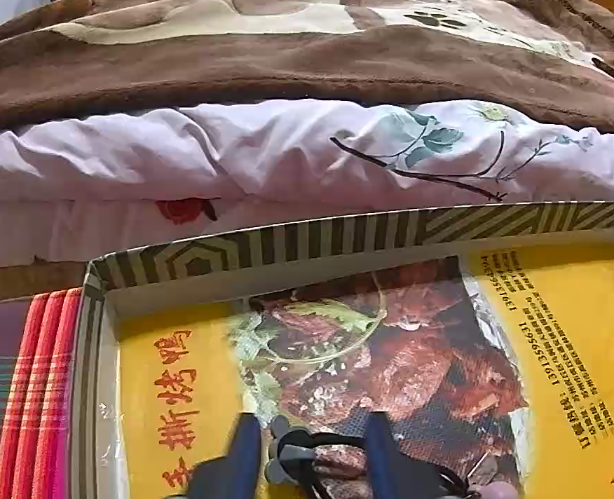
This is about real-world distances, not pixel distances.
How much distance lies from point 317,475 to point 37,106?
0.497 metres

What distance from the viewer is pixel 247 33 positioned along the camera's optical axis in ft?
2.052

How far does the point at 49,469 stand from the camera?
0.429ft

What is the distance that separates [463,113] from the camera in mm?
459

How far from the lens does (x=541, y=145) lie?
43.2 centimetres

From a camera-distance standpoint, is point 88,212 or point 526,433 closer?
point 526,433

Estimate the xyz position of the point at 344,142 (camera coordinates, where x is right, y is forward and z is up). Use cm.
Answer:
(3.6, 41.7, 10.6)

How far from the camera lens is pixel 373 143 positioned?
1.375 feet

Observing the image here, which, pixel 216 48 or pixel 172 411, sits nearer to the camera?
pixel 172 411

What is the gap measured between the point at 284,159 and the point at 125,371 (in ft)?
0.948

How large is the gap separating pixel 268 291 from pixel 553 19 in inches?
58.91

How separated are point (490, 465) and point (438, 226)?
0.360 feet

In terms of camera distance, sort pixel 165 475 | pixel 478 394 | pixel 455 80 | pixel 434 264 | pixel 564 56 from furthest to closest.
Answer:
pixel 564 56, pixel 455 80, pixel 434 264, pixel 478 394, pixel 165 475

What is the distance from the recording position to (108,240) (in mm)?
452

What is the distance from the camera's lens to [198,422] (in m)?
0.148

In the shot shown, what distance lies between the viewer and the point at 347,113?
1.426 ft

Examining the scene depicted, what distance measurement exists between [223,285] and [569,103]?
0.653 metres

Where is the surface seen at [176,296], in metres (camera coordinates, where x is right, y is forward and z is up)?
(-0.057, 0.182, -0.019)

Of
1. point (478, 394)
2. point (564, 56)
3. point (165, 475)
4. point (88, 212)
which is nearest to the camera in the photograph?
point (165, 475)

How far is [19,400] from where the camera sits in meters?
0.151

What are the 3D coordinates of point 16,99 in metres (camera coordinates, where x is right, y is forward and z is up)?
(-0.354, 0.422, 0.200)

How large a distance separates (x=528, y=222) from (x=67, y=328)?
23.7 cm

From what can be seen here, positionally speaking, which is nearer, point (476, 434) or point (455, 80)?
point (476, 434)
